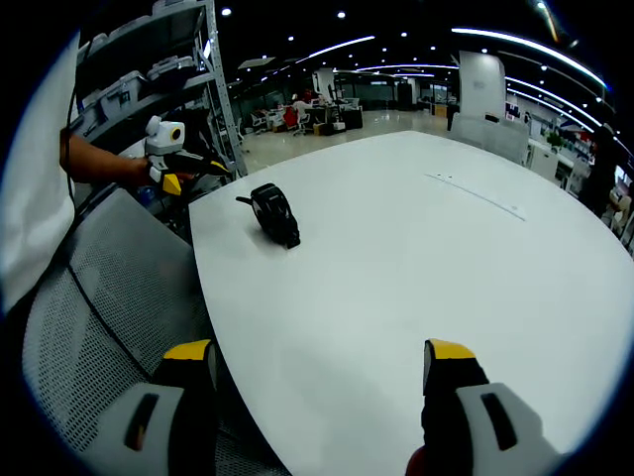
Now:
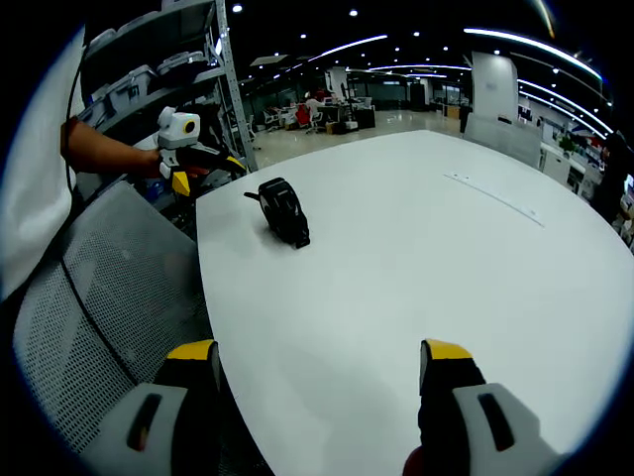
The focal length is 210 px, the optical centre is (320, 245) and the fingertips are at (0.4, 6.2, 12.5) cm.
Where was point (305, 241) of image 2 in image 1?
[296, 241]
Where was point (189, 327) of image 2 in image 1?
[190, 327]
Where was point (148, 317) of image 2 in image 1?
[151, 318]
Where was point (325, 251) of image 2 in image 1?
[317, 252]
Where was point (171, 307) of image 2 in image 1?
[173, 308]
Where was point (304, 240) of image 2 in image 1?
[295, 241]
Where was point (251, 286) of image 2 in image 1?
[247, 285]
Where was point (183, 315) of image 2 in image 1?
[184, 315]
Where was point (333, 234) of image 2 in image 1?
[324, 235]
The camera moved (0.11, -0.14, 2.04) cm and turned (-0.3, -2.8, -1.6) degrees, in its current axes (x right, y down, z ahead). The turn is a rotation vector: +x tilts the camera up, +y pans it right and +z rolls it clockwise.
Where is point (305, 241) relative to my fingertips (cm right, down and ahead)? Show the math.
Same point in image 1: (296, 241)
Lens distortion: small
Corrected for the turn = (296, 241) rotated by (0.3, 2.8, 1.6) degrees = (306, 239)
Disparity in y = 239 − 241 = -2 px, too small to triangulate
Depth by eye ≈ 30.5 cm
Right of the camera = (x − centre x) × depth / focal length = (305 − 320) × 30.5 / 210 = -2.2 cm
Down from the camera = (y − centre y) × depth / focal length = (241 − 245) × 30.5 / 210 = -0.6 cm
Offset = (right, down, depth) − fingertips = (-2.2, -0.6, 30.5) − (0.4, 6.2, 12.5) = (-2.6, -6.8, 18.0) cm
If I closed now, would that point be between the fingertips? no
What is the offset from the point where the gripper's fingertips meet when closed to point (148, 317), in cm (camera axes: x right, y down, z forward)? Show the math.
Same point in image 1: (151, 318)
Lens distortion: too large to triangulate
Depth by eye ≈ 16.2 cm
Right of the camera ≈ -19.0 cm
Down from the camera ≈ 8.0 cm
Offset = (right, down, depth) − fingertips = (-19.0, 8.0, 16.2) − (0.4, 6.2, 12.5) = (-19.4, 1.8, 3.7) cm
If I closed now, would that point be between the fingertips? no
